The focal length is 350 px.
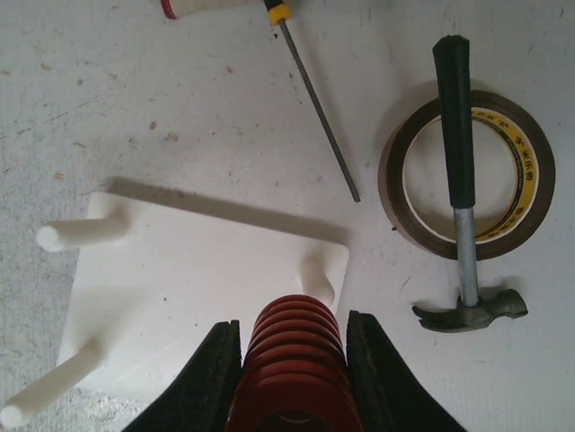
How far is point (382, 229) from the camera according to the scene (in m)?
0.222

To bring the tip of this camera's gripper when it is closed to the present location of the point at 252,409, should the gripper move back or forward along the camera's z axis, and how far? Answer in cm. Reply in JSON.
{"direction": "back", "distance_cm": 1.8}

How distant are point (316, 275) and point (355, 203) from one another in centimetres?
5.4

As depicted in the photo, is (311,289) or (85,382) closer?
(311,289)

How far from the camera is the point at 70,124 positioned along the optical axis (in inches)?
8.65

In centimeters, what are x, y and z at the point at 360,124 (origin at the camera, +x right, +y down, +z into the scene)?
(4.8, -5.7, 22.0)

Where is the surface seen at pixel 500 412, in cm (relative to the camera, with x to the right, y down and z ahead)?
(14.0, 12.8, 22.4)

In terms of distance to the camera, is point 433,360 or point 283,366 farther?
point 433,360

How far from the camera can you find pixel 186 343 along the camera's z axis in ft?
0.694

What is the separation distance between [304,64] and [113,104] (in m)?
0.123

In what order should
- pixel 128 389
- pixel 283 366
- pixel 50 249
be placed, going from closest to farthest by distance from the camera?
pixel 283 366, pixel 50 249, pixel 128 389

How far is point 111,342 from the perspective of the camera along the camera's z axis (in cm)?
21.2

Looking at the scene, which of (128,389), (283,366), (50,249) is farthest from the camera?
(128,389)

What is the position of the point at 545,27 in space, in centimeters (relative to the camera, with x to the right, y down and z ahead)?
(16.5, -11.8, 21.9)

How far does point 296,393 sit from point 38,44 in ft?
0.845

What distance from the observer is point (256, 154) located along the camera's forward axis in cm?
22.1

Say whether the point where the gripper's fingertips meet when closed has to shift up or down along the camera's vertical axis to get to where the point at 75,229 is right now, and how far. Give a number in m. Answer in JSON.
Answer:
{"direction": "up", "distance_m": 0.026}

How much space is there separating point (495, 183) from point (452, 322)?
0.303 feet

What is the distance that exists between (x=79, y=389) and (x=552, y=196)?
0.330 m

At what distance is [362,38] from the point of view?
0.219 meters

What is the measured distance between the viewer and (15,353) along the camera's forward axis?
0.224 metres

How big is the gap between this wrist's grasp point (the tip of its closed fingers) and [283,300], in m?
0.018

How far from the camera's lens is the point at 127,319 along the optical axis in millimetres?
212

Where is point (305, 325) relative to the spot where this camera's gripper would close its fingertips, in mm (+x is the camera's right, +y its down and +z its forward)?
(5, -2, 2)

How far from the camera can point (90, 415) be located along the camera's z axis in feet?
0.738
